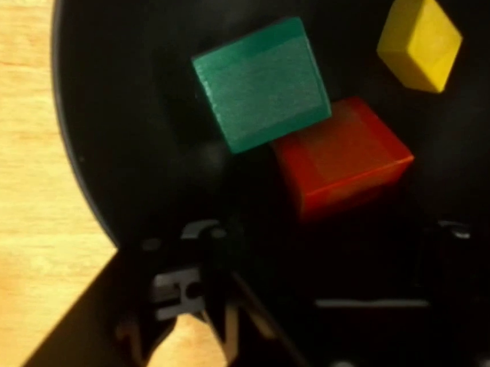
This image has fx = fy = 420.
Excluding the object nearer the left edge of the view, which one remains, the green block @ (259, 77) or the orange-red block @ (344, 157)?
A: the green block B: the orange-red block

B

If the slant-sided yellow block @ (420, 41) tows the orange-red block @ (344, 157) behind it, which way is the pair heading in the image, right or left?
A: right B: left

A

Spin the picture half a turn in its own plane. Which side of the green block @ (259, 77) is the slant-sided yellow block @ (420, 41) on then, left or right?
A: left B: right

A

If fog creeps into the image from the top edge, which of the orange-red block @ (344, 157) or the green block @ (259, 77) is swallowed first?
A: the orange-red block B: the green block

B

